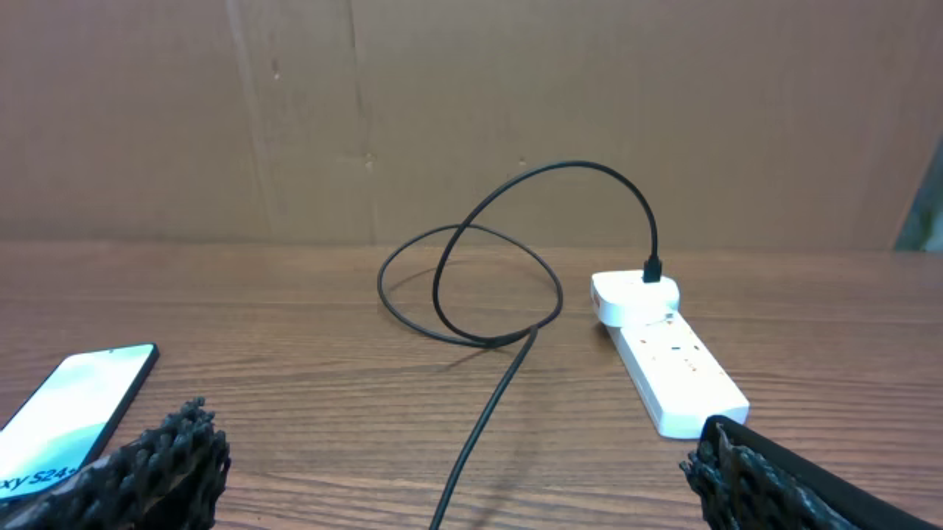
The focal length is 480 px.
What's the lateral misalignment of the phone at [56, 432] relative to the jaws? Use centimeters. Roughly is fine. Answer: Maybe 29 cm to the left.
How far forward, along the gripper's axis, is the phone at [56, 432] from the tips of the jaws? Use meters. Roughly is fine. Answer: Around 0.18 m to go.
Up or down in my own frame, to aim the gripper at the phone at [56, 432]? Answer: You'd move down.
